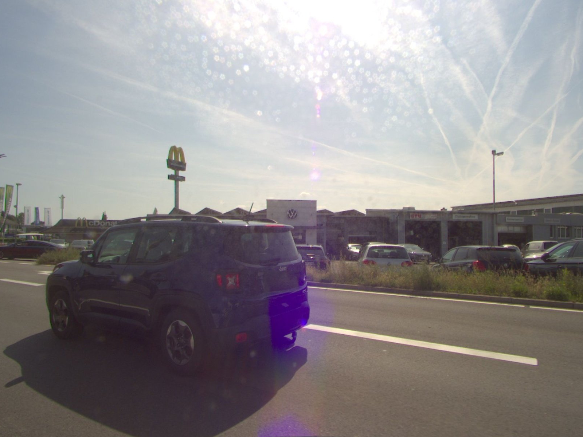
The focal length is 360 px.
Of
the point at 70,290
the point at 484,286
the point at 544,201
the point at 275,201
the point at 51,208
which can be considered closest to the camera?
the point at 70,290

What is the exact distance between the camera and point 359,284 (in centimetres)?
907

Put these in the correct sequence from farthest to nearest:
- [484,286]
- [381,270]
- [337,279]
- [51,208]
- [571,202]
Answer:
[51,208] > [571,202] > [381,270] > [337,279] > [484,286]

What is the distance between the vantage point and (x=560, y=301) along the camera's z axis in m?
6.71

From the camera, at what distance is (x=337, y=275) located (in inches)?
390

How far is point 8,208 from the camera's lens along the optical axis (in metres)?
54.9

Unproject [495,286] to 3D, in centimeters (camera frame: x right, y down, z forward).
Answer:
(445, 143, 759)

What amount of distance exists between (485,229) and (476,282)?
2995cm

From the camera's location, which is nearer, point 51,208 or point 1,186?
point 1,186

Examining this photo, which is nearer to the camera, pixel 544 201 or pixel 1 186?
pixel 544 201

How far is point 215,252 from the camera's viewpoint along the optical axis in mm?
3672

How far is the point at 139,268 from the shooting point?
167 inches

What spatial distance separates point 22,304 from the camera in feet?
25.3

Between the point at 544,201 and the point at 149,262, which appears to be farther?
the point at 544,201

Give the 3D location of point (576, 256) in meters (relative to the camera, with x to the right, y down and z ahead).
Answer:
(7.09, 0.92, 8.58)

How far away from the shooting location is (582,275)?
23.4ft

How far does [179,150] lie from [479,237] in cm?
3941

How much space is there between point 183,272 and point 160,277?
384 mm

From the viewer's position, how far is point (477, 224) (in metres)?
36.5

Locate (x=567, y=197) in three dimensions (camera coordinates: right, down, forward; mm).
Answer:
(37244, -2650, 46775)

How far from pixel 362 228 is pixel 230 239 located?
33192 mm

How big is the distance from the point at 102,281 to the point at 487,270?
7614 mm

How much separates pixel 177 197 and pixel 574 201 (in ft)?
171
